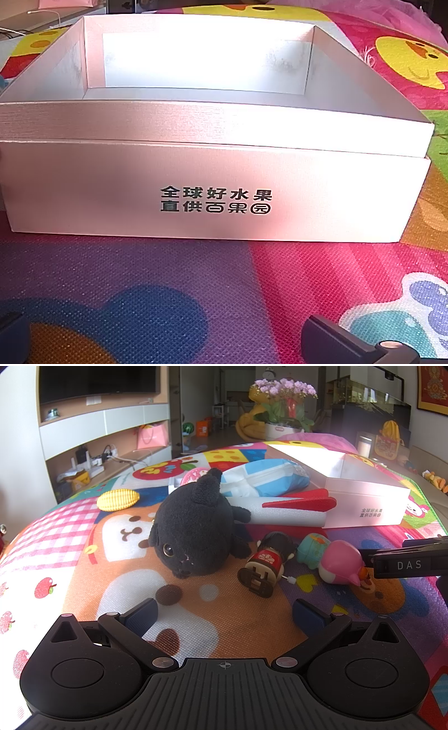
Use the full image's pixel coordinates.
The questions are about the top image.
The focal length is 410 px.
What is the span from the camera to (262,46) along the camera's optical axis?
332 mm

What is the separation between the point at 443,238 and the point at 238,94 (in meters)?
0.197

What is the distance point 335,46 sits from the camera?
0.288m

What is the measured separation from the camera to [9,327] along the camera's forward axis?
3.81 inches

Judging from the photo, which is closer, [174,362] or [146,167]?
[174,362]

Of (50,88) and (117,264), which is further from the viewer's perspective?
(50,88)

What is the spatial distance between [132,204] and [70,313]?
0.055 meters

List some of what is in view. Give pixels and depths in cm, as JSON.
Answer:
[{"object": "empty pink box", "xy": [209, 185], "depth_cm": 17.5}]

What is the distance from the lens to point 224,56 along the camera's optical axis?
333mm

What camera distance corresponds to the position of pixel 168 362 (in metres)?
0.136

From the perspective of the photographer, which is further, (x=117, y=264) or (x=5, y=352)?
(x=117, y=264)

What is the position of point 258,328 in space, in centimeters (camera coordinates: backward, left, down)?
(-15.3, -1.4, 5.6)

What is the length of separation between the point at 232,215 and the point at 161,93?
178 mm

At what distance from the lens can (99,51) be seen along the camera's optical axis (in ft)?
1.043

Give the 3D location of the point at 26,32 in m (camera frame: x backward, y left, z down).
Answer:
(-1.580, 0.832, -0.671)

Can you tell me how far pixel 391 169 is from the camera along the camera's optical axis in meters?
0.179

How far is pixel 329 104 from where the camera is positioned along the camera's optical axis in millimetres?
303

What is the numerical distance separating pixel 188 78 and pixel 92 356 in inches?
10.03
